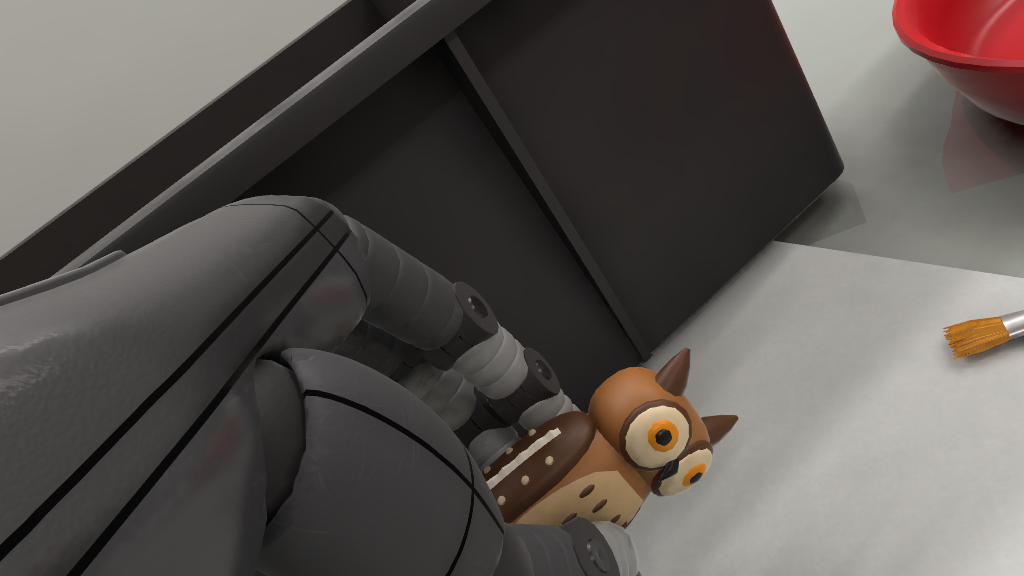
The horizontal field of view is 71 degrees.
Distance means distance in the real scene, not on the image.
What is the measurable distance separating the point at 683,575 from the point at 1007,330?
95mm

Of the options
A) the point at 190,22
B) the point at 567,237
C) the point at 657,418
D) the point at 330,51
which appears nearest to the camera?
the point at 657,418

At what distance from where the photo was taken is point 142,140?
988 millimetres

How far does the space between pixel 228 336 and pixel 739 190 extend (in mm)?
197

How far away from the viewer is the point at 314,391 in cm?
7.7

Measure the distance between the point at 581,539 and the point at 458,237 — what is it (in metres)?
0.102

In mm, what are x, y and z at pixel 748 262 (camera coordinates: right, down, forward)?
(80, -9, 247)

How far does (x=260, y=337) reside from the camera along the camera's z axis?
0.079 meters

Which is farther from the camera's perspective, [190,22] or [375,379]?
[190,22]

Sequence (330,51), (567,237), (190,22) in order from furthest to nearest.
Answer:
(190,22)
(330,51)
(567,237)

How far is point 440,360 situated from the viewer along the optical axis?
14.4 cm

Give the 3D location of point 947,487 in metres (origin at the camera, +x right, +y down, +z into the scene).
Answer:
(0.093, 0.042, 0.154)

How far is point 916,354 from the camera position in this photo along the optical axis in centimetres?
18.4

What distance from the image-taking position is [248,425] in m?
0.068

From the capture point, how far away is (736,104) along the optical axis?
229 millimetres

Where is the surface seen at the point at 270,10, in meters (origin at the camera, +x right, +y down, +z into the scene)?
(-0.345, -0.397, 1.037)

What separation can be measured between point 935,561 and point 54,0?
1.098 metres

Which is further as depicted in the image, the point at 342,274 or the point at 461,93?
the point at 461,93

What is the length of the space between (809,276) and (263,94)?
0.431 metres

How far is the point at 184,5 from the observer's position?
0.984 metres

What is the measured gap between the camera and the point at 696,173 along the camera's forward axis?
229mm

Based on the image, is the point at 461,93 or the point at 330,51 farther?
the point at 330,51

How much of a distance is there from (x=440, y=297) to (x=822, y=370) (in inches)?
4.65
